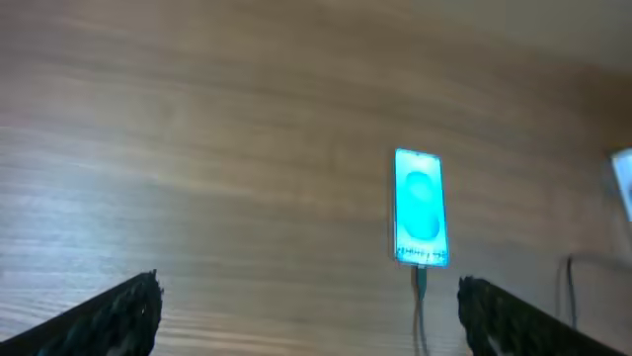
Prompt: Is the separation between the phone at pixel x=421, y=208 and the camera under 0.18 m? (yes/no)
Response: No

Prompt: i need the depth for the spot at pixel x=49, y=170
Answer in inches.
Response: About 12.6 in from the camera.

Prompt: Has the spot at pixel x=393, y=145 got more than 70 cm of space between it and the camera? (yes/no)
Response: No

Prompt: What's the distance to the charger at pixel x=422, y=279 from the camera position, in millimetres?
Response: The depth is 377 mm.

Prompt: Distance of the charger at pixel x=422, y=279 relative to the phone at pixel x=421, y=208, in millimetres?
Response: Approximately 88 mm.

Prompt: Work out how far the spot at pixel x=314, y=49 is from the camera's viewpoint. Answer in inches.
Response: That's 18.4 in.

